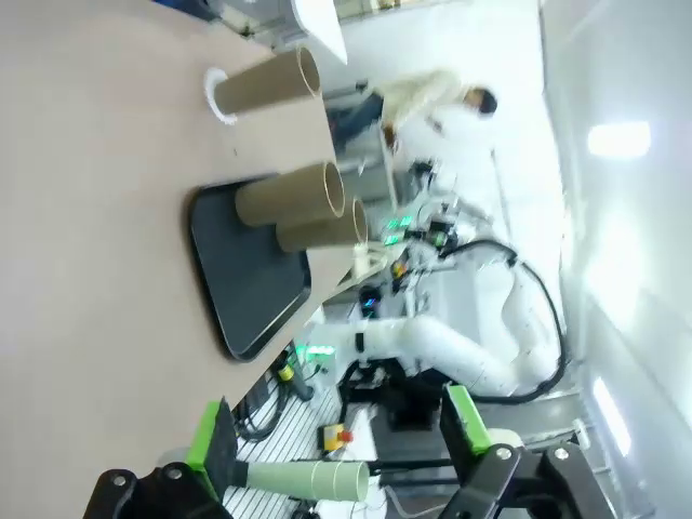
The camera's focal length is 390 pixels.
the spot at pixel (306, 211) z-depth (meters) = 0.6
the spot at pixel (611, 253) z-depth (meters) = 2.9
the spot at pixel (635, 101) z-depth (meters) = 2.0
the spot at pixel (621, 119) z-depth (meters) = 2.3
